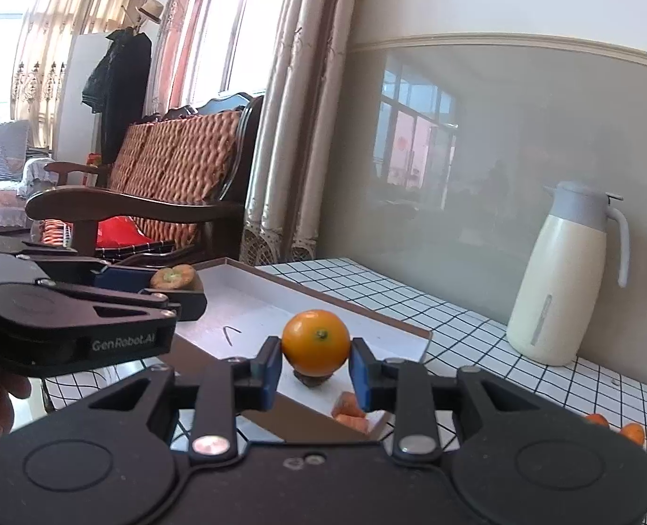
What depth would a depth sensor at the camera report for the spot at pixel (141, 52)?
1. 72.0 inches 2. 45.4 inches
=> 1
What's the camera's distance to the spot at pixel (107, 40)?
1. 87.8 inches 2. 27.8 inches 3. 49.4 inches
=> 1
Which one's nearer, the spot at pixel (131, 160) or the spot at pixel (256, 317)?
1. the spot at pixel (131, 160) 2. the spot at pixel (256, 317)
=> 2
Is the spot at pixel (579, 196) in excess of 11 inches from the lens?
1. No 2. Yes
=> 2
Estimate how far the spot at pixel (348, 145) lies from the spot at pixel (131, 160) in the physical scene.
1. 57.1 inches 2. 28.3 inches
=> 1
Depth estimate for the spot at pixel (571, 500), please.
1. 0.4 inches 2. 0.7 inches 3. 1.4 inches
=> 3
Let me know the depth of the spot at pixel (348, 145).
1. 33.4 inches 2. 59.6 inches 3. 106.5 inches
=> 1
